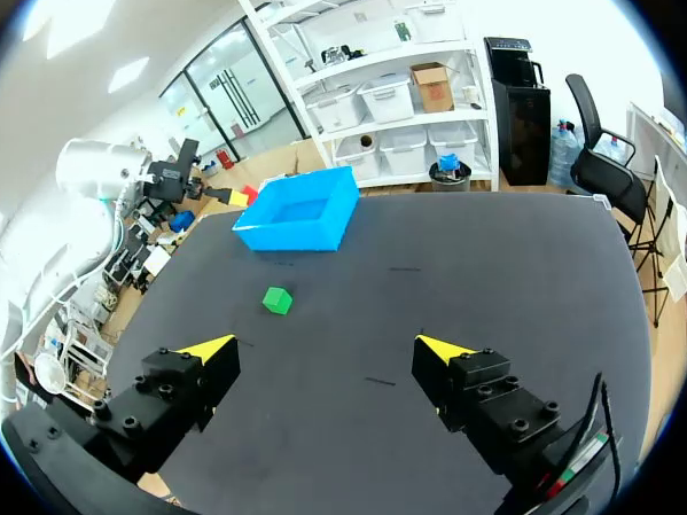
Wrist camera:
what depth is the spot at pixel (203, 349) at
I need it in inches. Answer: 3.3 inches
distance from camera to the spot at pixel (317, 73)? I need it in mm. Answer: 1122 millimeters
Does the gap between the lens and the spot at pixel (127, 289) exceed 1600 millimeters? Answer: Yes
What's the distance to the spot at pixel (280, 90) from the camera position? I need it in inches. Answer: 112.7 inches
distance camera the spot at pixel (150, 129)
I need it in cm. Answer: 311.1 centimeters
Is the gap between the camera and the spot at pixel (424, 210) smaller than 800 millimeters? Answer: Yes
